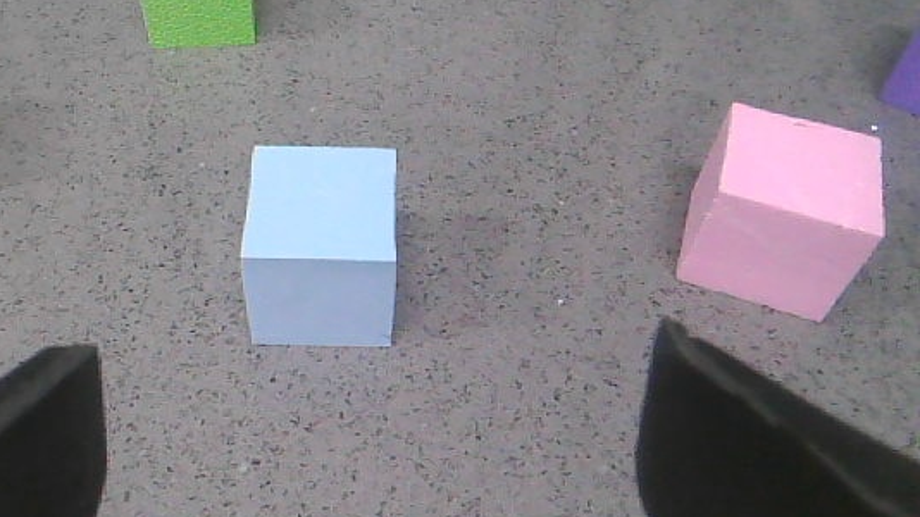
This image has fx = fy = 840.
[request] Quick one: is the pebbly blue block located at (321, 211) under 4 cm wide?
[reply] Nope.
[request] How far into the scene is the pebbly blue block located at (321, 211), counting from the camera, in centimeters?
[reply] 33 cm.
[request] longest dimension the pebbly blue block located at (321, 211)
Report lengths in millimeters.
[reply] 83 mm.
